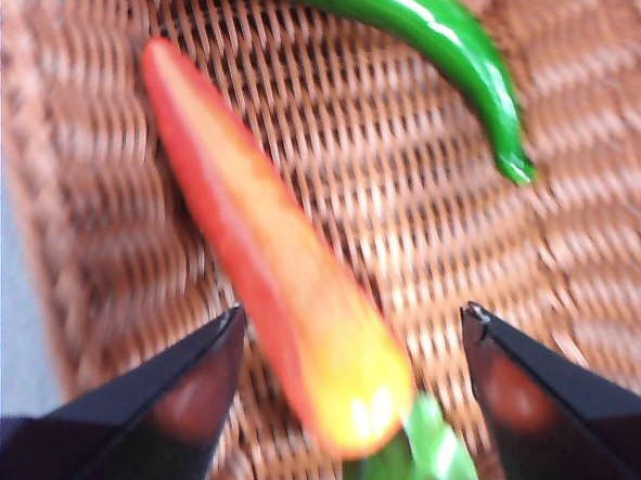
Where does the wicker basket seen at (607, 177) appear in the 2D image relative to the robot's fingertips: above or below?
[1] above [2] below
1
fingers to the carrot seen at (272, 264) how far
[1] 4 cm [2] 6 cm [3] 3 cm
1
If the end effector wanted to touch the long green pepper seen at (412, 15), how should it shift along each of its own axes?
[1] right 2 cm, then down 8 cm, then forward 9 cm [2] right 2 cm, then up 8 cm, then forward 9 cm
2
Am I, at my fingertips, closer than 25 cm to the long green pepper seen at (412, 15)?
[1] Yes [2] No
1
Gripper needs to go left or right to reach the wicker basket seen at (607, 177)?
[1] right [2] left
1
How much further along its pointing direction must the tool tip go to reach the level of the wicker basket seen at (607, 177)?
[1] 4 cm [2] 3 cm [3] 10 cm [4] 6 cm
4
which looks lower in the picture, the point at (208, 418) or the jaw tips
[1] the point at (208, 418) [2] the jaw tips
1
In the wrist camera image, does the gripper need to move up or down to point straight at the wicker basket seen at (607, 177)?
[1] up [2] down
1
